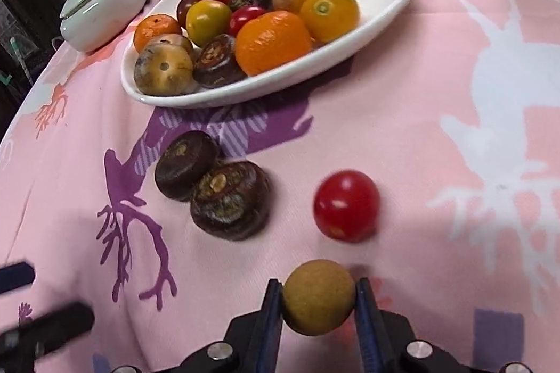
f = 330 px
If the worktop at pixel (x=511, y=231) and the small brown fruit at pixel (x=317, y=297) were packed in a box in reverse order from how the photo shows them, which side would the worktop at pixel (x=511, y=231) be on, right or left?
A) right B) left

B

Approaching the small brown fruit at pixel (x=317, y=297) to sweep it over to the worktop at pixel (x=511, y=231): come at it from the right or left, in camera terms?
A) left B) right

A

